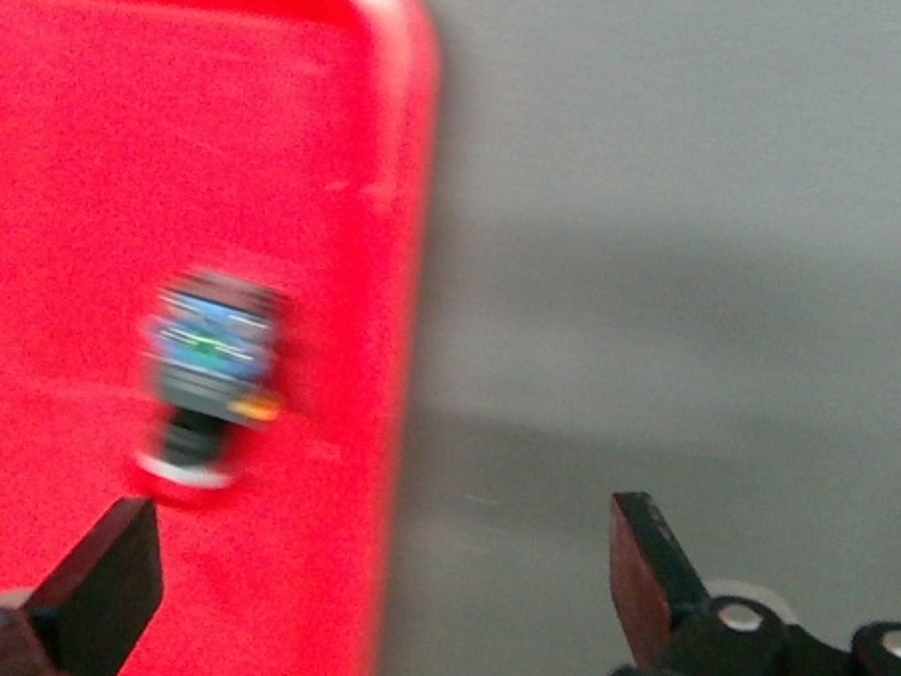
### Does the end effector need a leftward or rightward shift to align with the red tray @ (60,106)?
left

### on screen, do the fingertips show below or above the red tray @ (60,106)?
below

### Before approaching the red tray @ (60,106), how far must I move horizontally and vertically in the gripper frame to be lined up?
left 118 millimeters, then up 103 millimeters

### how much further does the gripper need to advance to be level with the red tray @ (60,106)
106 millimeters

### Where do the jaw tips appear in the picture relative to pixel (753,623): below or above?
above

